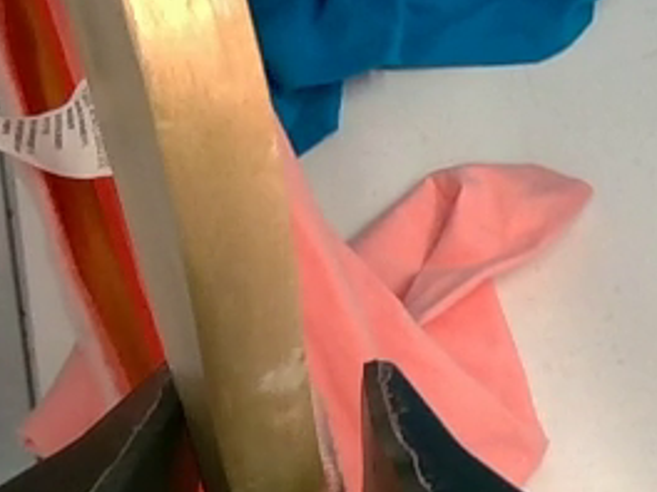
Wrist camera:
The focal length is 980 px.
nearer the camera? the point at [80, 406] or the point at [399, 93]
the point at [80, 406]

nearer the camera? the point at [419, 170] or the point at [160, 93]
the point at [160, 93]

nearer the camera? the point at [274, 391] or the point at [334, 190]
the point at [274, 391]

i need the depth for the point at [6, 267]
approximately 19.8 inches

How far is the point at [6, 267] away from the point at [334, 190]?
approximately 7.0 inches

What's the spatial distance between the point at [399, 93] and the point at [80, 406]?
approximately 10.3 inches

